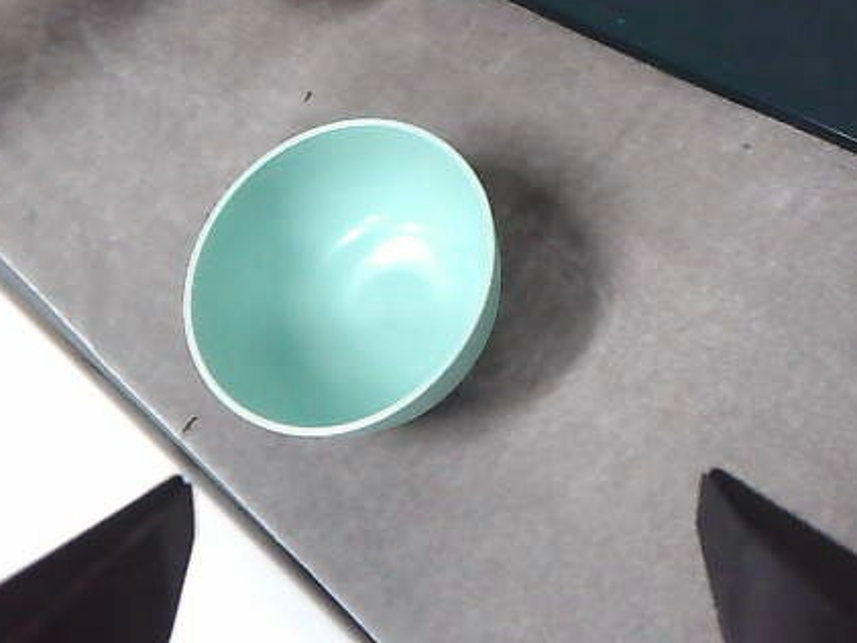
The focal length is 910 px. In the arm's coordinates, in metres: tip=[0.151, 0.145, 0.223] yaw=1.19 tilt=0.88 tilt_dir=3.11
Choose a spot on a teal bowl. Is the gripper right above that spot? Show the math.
Teal bowl: at (345, 275)
Going straight down, the gripper lands at: (683, 629)
Error right in the picture ≈ -0.121 m
Error up in the picture ≈ 0.138 m
Picture right, in the arm's axes = (cos(yaw), sin(yaw)) = (cos(1.19), sin(1.19)) = (0.372, 0.928)
Picture up, in the arm's axes = (-sin(yaw), cos(yaw)) = (-0.928, 0.372)
Move = error right × picture right + error up × picture up = -0.121 × (0.372, 0.928) + 0.138 × (-0.928, 0.372) = (-0.173, -0.061) m
Target = tip + move = (0.151, 0.145) + (-0.173, -0.061) = (-0.022, 0.084) m
Length of the move = √((-0.173)² + (-0.061)²) = 0.183 m
Lined up (within 0.02 m)? 0.183 ≥ 0.02, so no
